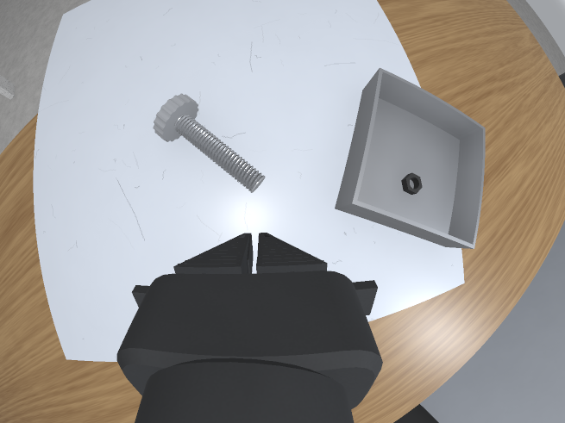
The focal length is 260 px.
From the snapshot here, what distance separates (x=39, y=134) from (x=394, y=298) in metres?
0.394

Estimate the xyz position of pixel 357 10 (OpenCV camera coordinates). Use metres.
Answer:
(0.089, -0.232, 0.228)

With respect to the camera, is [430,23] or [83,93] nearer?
[83,93]

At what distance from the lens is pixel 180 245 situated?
191 mm

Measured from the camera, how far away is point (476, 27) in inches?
10.08

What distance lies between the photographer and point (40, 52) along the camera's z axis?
0.857 meters

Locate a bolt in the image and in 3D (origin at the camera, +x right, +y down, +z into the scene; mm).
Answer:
[202,139], at (-57, -52, 173)

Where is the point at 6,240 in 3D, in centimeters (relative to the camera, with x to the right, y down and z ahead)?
(-30.8, 3.2, 16.8)

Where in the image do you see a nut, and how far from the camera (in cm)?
[415,181], 20.8 cm

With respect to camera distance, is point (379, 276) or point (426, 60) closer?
point (379, 276)

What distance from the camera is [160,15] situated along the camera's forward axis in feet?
0.670

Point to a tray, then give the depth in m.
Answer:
[420,150], 0.215 m

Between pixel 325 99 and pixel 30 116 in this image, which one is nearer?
pixel 325 99

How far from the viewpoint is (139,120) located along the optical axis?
194mm

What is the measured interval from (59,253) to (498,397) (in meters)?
0.627

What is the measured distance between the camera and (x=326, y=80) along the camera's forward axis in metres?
0.214

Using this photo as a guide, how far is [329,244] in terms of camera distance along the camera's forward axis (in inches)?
7.97

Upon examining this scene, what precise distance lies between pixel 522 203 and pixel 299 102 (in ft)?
1.013

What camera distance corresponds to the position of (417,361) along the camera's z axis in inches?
8.03

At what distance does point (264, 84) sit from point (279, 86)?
1.3cm
